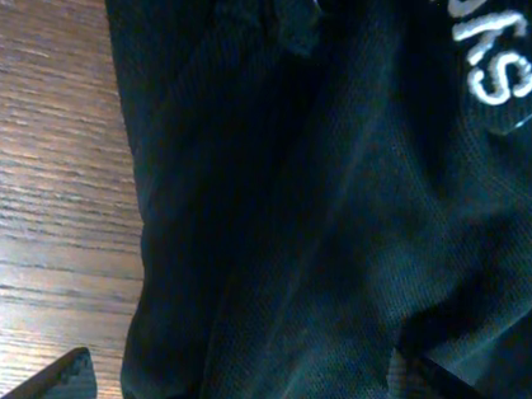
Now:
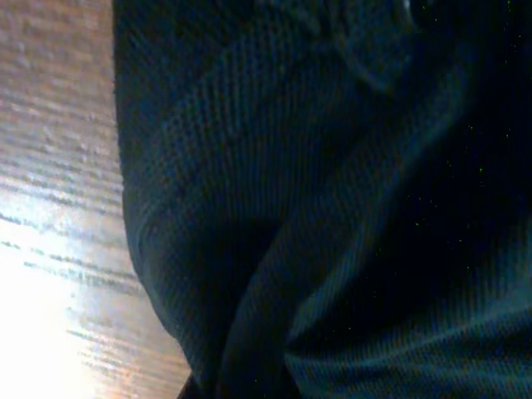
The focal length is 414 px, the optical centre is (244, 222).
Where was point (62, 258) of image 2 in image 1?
out of view
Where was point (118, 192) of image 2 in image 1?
out of view
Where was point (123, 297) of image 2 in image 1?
out of view
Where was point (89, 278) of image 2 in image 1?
out of view
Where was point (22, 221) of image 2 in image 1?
out of view
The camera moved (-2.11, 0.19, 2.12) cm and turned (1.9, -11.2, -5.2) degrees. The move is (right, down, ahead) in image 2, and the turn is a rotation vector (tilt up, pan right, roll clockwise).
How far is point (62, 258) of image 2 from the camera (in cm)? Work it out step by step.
In image 1: out of view, so can't triangulate
Depth by eye: about 9.9 cm
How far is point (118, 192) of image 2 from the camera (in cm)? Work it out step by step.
In image 1: out of view, so can't triangulate
Depth by eye: about 9.2 cm
